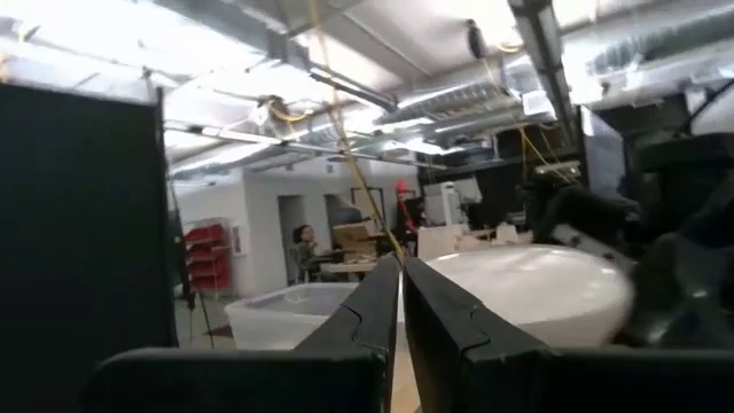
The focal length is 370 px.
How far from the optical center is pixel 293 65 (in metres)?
2.96

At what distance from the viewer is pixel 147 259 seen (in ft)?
3.10

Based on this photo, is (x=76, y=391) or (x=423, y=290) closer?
(x=423, y=290)

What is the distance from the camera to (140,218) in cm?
93.9

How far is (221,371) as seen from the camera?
0.04m

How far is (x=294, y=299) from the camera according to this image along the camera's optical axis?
3.788 feet

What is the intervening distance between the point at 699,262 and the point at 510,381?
9.22 inches

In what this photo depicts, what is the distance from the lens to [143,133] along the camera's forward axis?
3.140ft

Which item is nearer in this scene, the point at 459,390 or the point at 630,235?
the point at 459,390

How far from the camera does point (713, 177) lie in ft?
0.78

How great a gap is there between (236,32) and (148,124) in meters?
1.86

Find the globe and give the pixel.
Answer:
[539, 293]

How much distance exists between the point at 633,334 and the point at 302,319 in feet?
2.25

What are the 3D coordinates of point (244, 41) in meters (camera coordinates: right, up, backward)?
(-0.867, 1.165, -2.555)

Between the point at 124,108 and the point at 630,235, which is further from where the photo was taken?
the point at 124,108

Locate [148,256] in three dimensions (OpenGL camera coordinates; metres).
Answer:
(-0.568, -0.118, -0.946)

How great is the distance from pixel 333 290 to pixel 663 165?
999 mm

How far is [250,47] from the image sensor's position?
8.572 ft
